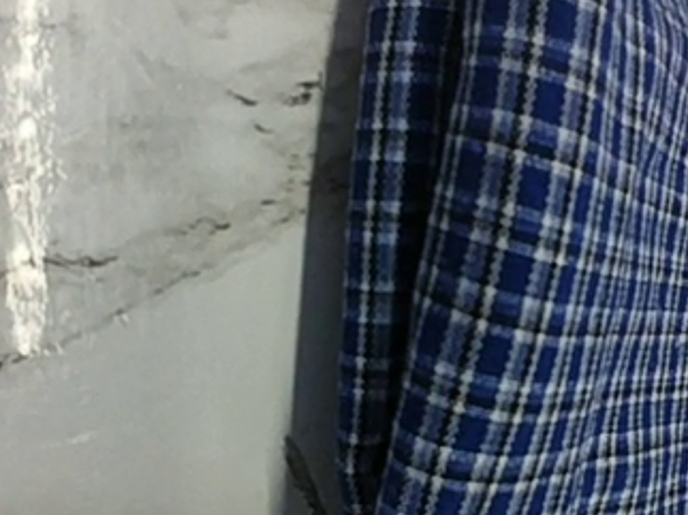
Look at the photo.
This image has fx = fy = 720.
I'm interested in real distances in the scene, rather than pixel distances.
distance from point (x=428, y=37) to point (x=35, y=451) ... 66mm
point (x=306, y=92) z distance from camera ... 89mm
measured depth of point (x=278, y=336) ... 91mm
point (x=266, y=165) distance from lens ... 87mm
measured depth of point (x=35, y=451) ... 75mm
distance from point (x=48, y=189) to point (x=266, y=165) ... 27mm
d(point (x=306, y=92), point (x=201, y=381)) ... 38mm
